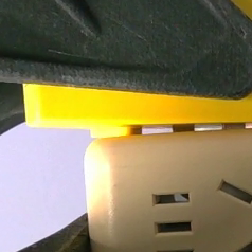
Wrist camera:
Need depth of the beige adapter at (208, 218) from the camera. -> 0.098 meters
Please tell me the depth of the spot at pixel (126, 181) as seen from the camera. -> 0.103 meters
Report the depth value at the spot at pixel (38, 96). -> 0.109 meters
